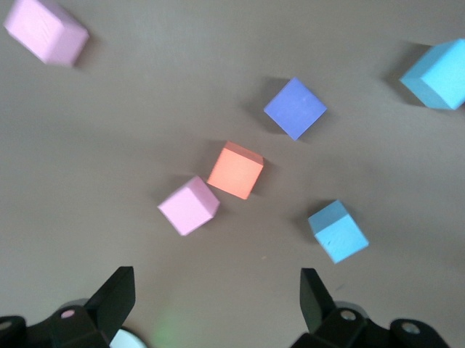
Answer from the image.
(1) Scanning the photo from the right edge inward, does the purple block located at (191, 206) show up later than the purple cube located at (294, 109)?
Solution: yes
(2) If the purple cube located at (294, 109) tows the purple block located at (191, 206) behind it, which way is the pair heading in the image, right or left?
Solution: right
(3) Is it true that the light blue block located at (336, 231) is anywhere but the left half of the image?
Solution: yes
(4) If a scanner read this picture from top to bottom, which of the purple cube located at (294, 109) or the light blue block located at (336, 231) would get scanned first?
Solution: the purple cube
(5) If the orange block located at (236, 170) were pushed toward the right edge of the photo, would it get horizontally farther from the light blue block located at (336, 231)?
Solution: no
